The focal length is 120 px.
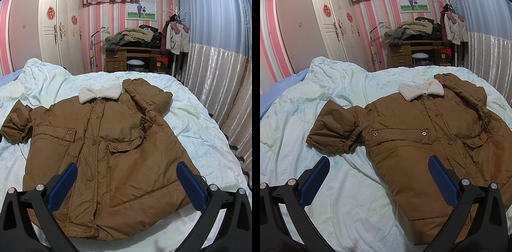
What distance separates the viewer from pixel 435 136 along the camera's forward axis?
334 mm

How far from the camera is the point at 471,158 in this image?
0.26 metres

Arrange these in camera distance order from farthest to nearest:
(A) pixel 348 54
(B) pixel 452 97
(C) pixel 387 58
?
(C) pixel 387 58, (A) pixel 348 54, (B) pixel 452 97

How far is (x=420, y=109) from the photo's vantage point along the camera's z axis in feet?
1.52

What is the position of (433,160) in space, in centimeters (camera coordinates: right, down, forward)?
(4.4, 3.1, 9.9)

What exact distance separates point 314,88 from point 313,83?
0.274 feet

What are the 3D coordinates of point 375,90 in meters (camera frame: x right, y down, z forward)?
(-0.062, -0.212, 0.693)

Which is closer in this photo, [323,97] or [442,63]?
[323,97]

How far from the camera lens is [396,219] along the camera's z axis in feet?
0.68

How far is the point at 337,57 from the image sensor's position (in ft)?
3.51

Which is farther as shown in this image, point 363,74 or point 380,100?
point 363,74

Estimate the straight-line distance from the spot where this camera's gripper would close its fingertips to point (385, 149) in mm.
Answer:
168

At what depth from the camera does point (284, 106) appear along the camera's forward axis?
0.45m

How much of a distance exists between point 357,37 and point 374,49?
0.47m

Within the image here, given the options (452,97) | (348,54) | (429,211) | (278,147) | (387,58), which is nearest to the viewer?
(429,211)

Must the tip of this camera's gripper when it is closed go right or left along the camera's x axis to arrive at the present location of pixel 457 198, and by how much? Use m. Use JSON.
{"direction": "right", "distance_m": 0.059}

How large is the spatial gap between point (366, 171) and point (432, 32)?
7.086 feet

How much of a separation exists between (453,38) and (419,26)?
24.75 inches

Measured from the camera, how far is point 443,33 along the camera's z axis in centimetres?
133.5

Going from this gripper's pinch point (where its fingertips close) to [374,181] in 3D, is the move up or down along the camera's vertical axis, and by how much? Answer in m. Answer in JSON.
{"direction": "down", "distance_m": 0.112}

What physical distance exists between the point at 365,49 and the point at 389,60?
511 mm

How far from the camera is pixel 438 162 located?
9.3cm

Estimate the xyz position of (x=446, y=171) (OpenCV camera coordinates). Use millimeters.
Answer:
(48, 36, 80)

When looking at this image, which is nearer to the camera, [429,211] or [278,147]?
[429,211]

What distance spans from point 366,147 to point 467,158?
29.9cm

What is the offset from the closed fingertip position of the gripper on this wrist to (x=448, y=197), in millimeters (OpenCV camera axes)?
(57, 19, -64)

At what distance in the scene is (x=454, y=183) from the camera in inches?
2.67
